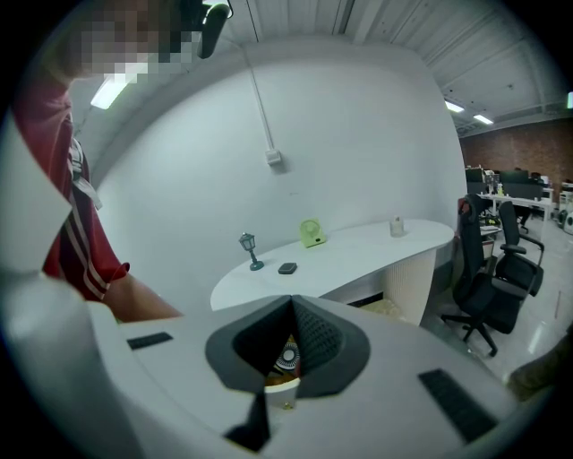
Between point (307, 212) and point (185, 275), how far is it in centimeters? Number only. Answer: 125.5
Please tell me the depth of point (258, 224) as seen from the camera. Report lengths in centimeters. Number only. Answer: 93.9
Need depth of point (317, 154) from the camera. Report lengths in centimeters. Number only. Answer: 83.3
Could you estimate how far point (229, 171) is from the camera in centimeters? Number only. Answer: 86.7
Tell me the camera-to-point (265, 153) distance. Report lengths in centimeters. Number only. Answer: 80.7
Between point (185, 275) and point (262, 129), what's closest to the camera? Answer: point (262, 129)
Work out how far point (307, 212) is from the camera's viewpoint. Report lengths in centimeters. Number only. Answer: 91.5
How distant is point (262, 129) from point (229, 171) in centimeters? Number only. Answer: 37.5
